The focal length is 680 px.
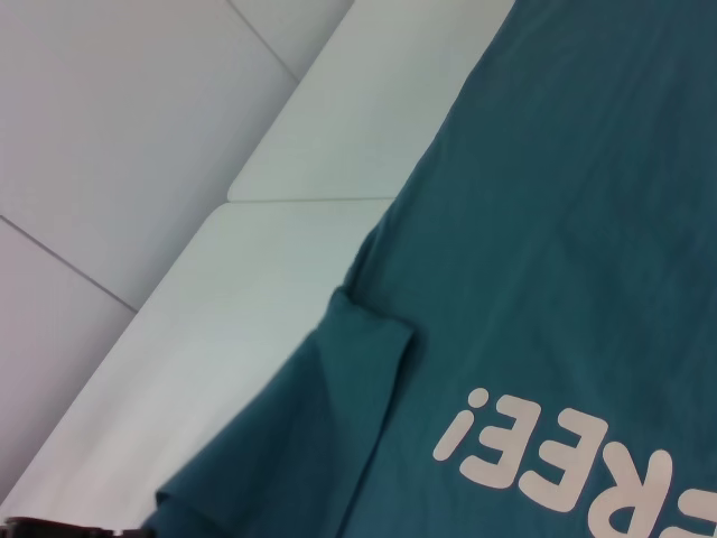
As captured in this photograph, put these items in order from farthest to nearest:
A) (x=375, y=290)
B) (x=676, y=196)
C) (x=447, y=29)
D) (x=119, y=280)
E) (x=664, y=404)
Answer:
(x=119, y=280) > (x=447, y=29) > (x=375, y=290) > (x=676, y=196) > (x=664, y=404)

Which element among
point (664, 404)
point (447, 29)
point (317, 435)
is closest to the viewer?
point (664, 404)

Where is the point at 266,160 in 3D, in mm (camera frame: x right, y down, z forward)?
(-126, -141, 864)

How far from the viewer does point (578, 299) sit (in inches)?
16.33

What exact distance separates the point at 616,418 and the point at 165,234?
0.663m

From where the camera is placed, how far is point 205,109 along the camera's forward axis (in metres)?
0.887

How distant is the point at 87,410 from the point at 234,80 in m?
0.455

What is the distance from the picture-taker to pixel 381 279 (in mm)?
553

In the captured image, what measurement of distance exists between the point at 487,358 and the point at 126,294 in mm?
569

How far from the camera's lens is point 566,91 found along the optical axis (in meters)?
0.547

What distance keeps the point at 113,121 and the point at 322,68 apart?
0.940 ft

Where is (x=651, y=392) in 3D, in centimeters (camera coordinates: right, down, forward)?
(14.6, 6.2, 35.0)

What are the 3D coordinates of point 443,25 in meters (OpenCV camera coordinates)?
(0.088, -0.278, 0.771)

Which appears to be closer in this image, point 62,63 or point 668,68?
point 668,68

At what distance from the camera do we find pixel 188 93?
86.8 cm

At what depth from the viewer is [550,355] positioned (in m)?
0.404

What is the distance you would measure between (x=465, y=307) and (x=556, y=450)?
13.3 centimetres

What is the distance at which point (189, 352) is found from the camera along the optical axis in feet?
2.266

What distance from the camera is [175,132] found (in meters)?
0.864

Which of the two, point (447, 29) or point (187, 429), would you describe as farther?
point (447, 29)

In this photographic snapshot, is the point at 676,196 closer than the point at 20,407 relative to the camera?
Yes

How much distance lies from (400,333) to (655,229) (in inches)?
7.33

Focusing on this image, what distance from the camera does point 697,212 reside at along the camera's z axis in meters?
0.398
